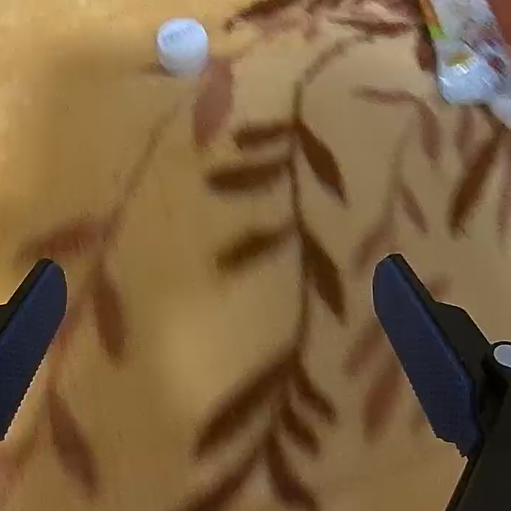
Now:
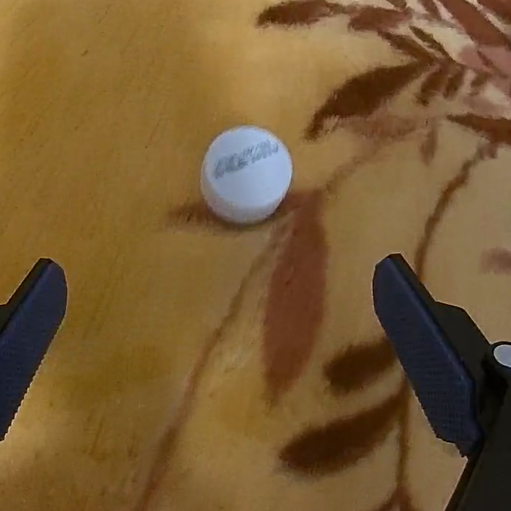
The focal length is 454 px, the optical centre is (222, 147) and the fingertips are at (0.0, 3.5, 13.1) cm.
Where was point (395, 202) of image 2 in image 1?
[283, 61]
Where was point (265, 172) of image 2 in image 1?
[192, 41]
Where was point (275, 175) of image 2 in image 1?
[199, 42]
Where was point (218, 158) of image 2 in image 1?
[164, 34]
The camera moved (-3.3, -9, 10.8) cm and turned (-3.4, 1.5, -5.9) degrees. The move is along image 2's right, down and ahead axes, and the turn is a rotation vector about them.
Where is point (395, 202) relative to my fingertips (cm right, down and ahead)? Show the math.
Same point in image 1: (283, 61)
Lens distortion: large, but it has little effect on this depth
Without the rotation = (283, 61) rotated by (3.4, -1.5, 5.9) degrees = (282, 39)
Disparity in y = 39 - 202 = -163 px
Pixels from centre = 39 - 147 = -108 px
Depth = (focal length * move down - pixels from centre * move ahead) / disparity = (454 * (-9) - (-108) * 10.8) / (-163) = (-4086 - (-1166.4)) / (-163) = -2919.6 / (-163) = 17.9 cm
Right of the camera: about 7.3 cm
Down from the camera: about 2.3 cm
Offset = (right, down, depth) - fingertips = (7.3, 2.3, 17.9) - (0.0, 3.5, 13.1) = (7.3, -1.2, 4.8) cm
Between the fingers? no
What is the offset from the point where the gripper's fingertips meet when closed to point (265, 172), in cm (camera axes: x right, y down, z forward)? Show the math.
Same point in image 1: (192, 41)
Lens distortion: small
Without the rotation = (192, 41) rotated by (3.4, -1.5, 5.9) degrees = (192, 9)
Disparity in y = 9 - 172 = -163 px
Pixels from centre = 9 - 147 = -138 px
Depth = (focal length * move down - pixels from centre * move ahead) / disparity = (454 * (-9) - (-138) * 10.8) / (-163) = (-4086 - (-1490.4)) / (-163) = -2595.6 / (-163) = 15.9 cm
Right of the camera = (x - centre x) * depth / focal length = (265 - 222) * 15.9 / 454 = 1.5 cm
Down from the camera = (y - centre y) * depth / focal length = (172 - 147) * 15.9 / 454 = 0.9 cm
Offset = (right, down, depth) - fingertips = (1.5, 0.9, 15.9) - (0.0, 3.5, 13.1) = (1.5, -2.6, 2.8) cm
Between the fingers? no
